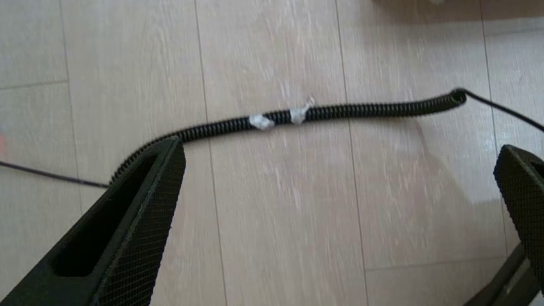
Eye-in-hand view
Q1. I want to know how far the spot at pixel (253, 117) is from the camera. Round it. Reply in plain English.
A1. The z-distance from the camera to the spot at pixel (253, 117) is 62 centimeters.

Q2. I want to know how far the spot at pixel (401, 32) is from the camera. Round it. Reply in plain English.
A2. The z-distance from the camera to the spot at pixel (401, 32) is 61 centimeters.

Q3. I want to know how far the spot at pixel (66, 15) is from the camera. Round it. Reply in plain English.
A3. The z-distance from the camera to the spot at pixel (66, 15) is 69 centimeters.

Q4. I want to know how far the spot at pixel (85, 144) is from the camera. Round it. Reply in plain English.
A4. The z-distance from the camera to the spot at pixel (85, 144) is 68 centimeters.

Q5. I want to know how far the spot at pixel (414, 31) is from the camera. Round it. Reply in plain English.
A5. The z-distance from the camera to the spot at pixel (414, 31) is 60 centimeters.

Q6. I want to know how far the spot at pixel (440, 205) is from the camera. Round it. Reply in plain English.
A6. The z-distance from the camera to the spot at pixel (440, 205) is 59 centimeters.

